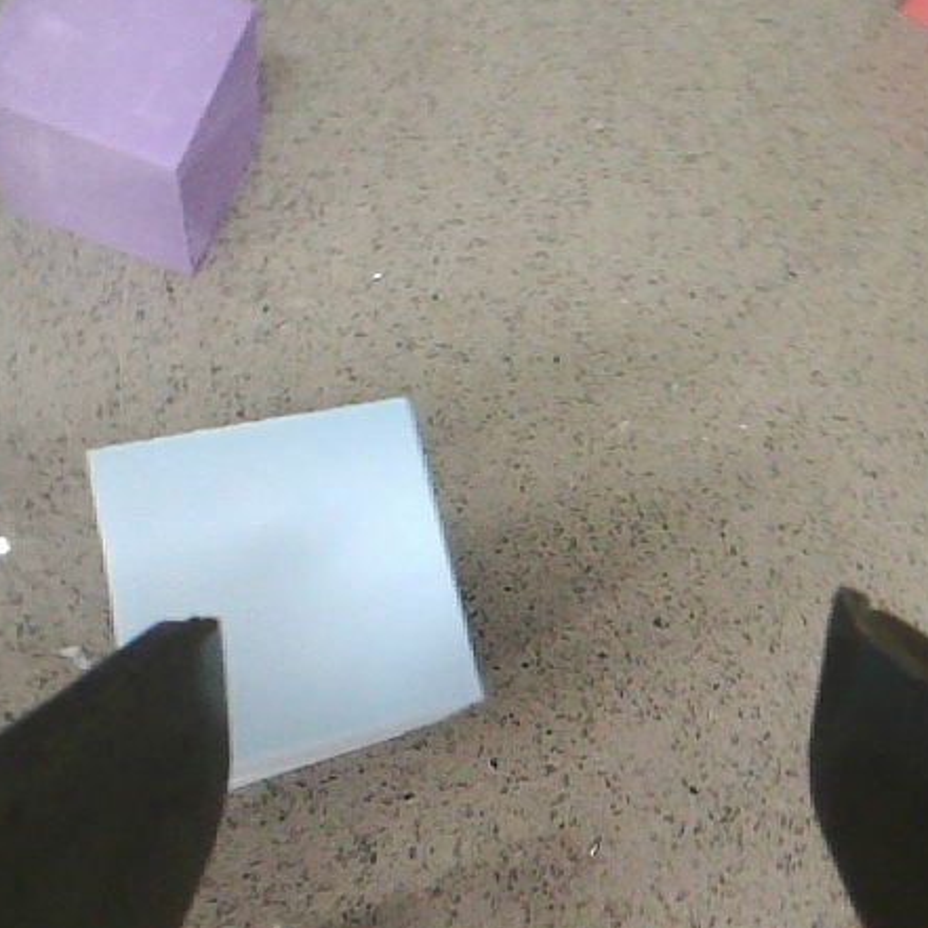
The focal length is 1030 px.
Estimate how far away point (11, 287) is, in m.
0.316
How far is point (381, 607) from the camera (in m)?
0.188
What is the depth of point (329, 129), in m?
0.359
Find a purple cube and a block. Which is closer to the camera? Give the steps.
Purple cube: pixel (110, 93), depth ≈ 27.7 cm
Block: pixel (293, 529), depth ≈ 18.9 cm
Comparison: 18.9 < 27.7
Closer to the camera: block
